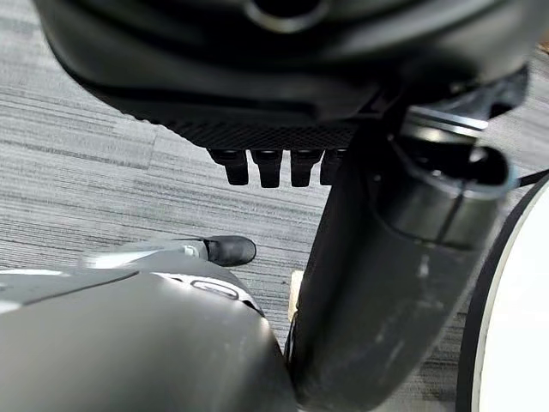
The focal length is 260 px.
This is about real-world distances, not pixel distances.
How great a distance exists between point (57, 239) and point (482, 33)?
68.5 centimetres

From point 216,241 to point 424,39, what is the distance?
548 mm

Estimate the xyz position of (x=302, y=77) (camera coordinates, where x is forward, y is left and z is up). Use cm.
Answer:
(4.5, -0.3, 2.5)

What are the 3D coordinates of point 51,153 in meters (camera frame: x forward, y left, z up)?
(0.535, 0.493, 0.137)

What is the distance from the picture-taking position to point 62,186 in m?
0.53

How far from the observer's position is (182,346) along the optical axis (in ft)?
0.23

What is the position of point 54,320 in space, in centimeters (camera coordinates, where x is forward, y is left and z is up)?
(6.1, 5.5, -2.4)

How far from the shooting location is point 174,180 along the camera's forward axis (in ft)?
1.89

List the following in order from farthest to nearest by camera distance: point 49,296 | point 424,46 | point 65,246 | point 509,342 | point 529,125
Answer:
1. point 529,125
2. point 65,246
3. point 509,342
4. point 49,296
5. point 424,46

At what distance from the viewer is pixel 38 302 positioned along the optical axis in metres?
0.06

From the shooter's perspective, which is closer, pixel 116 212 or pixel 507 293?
pixel 507 293

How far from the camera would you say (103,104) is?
22.68 inches

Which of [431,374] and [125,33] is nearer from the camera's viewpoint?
[125,33]

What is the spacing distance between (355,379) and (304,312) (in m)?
0.02

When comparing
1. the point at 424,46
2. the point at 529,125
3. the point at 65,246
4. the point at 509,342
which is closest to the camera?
the point at 424,46

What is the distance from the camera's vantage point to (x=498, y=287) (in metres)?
0.29

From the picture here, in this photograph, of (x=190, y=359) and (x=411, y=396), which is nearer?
(x=190, y=359)

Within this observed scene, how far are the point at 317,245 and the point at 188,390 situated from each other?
0.05 meters

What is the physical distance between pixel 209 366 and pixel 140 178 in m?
0.59

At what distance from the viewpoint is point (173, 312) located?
79 millimetres

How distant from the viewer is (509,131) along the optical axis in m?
0.83

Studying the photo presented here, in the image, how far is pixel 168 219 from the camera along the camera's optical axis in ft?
1.84
